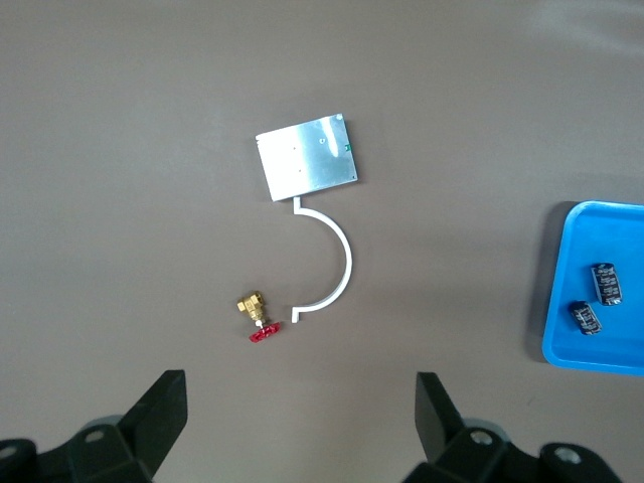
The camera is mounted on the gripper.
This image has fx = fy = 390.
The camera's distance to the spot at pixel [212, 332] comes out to 649 mm.
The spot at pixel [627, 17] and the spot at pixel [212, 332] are 792 mm apart.
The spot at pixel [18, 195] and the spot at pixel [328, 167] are 505 mm apart.
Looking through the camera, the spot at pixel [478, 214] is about 610 mm away.
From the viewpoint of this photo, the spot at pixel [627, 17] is 566 mm away.
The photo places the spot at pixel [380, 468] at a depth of 675 mm.
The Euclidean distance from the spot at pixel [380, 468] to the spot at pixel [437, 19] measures 734 mm.
